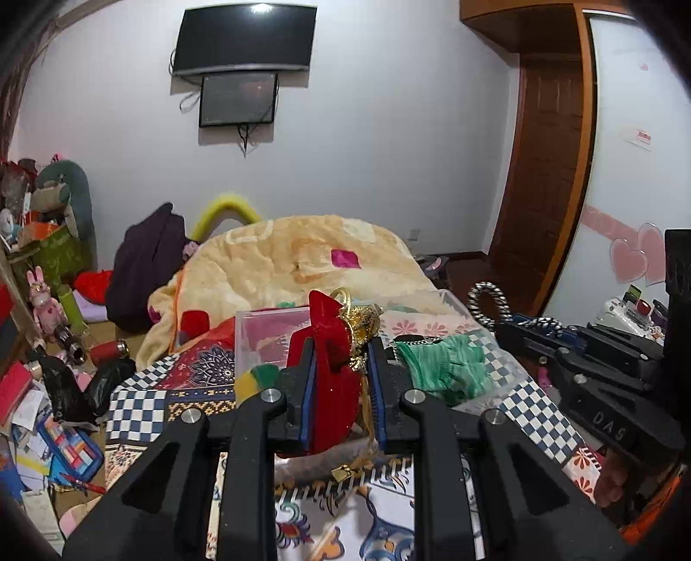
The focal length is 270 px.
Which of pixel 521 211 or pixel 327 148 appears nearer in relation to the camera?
pixel 327 148

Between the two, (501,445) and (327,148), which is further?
(327,148)

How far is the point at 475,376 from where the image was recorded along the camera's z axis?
0.220 metres

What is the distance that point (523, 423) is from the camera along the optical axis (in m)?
0.223

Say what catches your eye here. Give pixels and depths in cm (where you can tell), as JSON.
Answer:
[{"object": "gold drawstring knot", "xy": [363, 324], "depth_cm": 12.7}, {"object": "peach blanket", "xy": [285, 263], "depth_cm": 71.7}, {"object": "green knitted cloth", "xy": [449, 367], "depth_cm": 21.4}, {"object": "red velvet pouch", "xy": [328, 389]}]

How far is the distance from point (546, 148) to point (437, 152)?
0.926 meters

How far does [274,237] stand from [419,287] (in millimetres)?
442

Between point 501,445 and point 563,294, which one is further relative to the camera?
point 563,294

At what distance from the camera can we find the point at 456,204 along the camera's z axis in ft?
6.315

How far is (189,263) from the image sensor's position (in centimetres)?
67.1

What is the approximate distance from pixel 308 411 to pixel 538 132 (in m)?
2.367

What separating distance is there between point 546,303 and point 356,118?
58.58 inches

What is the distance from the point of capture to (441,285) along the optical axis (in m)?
1.669

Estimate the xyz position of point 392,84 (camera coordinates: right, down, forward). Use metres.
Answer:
(0.285, -1.189, 1.289)

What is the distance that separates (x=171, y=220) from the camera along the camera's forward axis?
2.445 ft

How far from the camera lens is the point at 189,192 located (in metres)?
1.218

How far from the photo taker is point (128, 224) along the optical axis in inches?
44.50

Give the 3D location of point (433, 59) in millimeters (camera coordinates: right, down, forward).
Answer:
(584, -1467, 1252)
